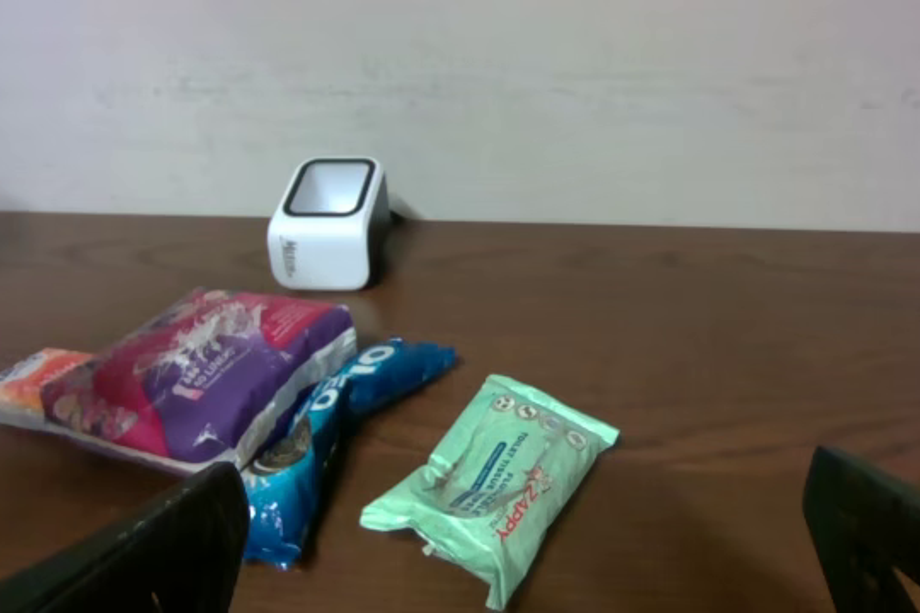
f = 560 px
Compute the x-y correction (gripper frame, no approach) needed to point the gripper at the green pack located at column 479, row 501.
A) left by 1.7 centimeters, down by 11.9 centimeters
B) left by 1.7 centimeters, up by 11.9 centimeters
A) left by 1.7 centimeters, down by 11.9 centimeters
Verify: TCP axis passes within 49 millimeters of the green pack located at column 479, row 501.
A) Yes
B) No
B) No
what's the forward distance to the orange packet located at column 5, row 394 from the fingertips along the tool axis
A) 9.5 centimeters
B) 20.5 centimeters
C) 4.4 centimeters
B) 20.5 centimeters
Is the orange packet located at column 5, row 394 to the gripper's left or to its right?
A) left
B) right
A) left
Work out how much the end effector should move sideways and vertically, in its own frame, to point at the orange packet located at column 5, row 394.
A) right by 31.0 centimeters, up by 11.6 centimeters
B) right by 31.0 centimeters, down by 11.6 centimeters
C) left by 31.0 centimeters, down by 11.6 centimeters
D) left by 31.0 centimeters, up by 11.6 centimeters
C) left by 31.0 centimeters, down by 11.6 centimeters
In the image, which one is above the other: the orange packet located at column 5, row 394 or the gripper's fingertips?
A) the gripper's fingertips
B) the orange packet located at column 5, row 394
B) the orange packet located at column 5, row 394
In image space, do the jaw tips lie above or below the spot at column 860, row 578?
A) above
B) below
A) above
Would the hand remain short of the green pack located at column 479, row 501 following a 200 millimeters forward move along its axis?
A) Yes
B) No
B) No
